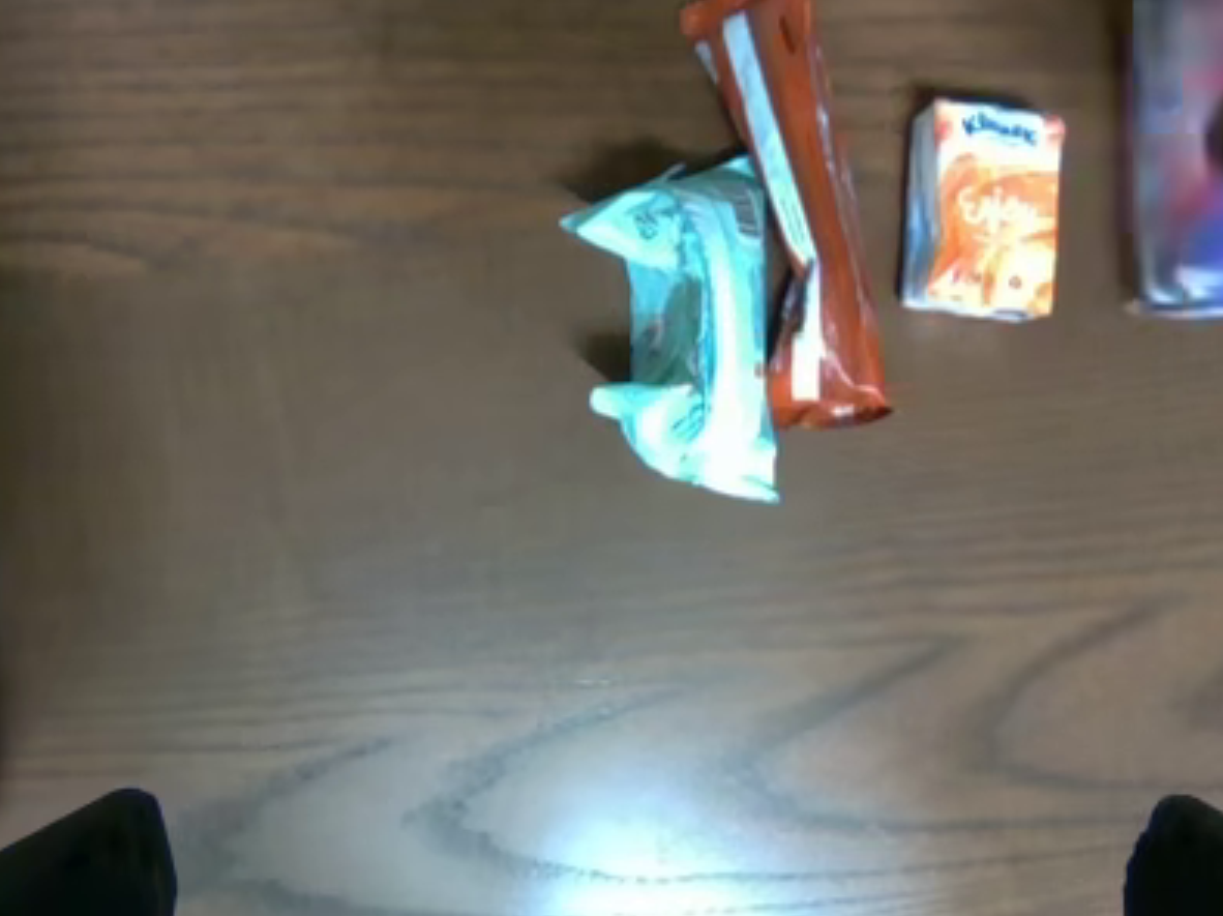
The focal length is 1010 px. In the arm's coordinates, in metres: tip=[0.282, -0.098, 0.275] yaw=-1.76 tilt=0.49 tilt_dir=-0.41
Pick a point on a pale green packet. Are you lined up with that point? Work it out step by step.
Pale green packet: pixel (681, 225)
Spot straight below the gripper: (552, 605)
Offset right in the picture ≈ 0.039 m
Offset up in the picture ≈ 0.130 m
Picture right, in the arm's axes = (cos(yaw), sin(yaw)) = (cos(-1.76), sin(-1.76)) = (-0.188, -0.982)
Picture up, in the arm's axes = (-sin(yaw), cos(yaw)) = (0.982, -0.188)
Move = offset right × picture right + offset up × picture up = 0.039 × (-0.188, -0.982) + 0.130 × (0.982, -0.188) = (0.120, -0.063) m
Target = tip + move = (0.282, -0.098) + (0.120, -0.063) = (0.402, -0.161) m
Distance to move = √(0.120² + (-0.063)²) = 0.136 m
Lined up (within 0.02 m)? 0.136 ≥ 0.02, so no
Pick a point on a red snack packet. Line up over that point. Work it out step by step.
Red snack packet: pixel (749, 23)
Spot straight below the gripper: (552, 605)
Offset right in the picture ≈ 0.066 m
Offset up in the picture ≈ 0.212 m
Picture right, in the arm's axes = (cos(yaw), sin(yaw)) = (cos(-1.76), sin(-1.76)) = (-0.188, -0.982)
Picture up, in the arm's axes = (-sin(yaw), cos(yaw)) = (0.982, -0.188)
Move = offset right × picture right + offset up × picture up = 0.066 × (-0.188, -0.982) + 0.212 × (0.982, -0.188) = (0.196, -0.105) m
Target = tip + move = (0.282, -0.098) + (0.196, -0.105) = (0.478, -0.203) m
Distance to move = √(0.196² + (-0.105)²) = 0.222 m
Already lined up (within 0.02 m)? 0.222 ≥ 0.02, so no
